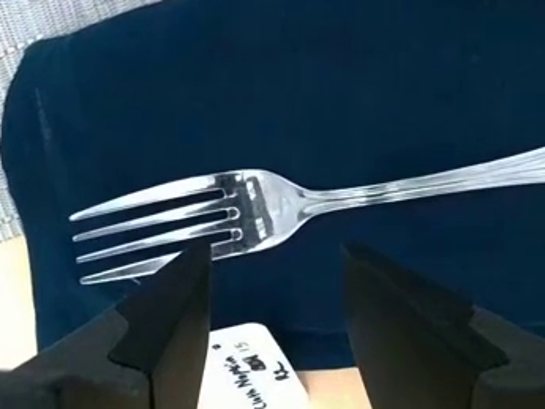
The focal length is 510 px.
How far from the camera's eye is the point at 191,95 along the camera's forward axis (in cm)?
15.9

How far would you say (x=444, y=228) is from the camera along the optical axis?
163 mm

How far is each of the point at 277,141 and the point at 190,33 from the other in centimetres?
4.3

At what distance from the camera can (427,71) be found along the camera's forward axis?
6.09 inches

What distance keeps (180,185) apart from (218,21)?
53mm

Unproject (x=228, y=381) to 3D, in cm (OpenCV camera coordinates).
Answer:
(-1.5, 5.8, 17.1)

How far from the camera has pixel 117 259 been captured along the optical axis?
0.511 feet

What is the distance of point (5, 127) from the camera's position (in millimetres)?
150

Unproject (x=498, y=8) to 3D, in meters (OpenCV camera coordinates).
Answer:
(0.066, -0.058, 0.152)

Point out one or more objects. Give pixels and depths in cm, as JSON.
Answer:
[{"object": "fork", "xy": [357, 195], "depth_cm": 16.3}]

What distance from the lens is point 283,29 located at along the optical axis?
15.5 cm

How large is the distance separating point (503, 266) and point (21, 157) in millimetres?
152

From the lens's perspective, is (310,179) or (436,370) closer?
(436,370)

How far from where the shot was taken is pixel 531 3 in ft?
0.497

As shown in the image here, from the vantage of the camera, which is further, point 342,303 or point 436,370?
point 342,303

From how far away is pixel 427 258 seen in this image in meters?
0.165

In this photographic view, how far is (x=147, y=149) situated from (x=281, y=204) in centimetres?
4.7
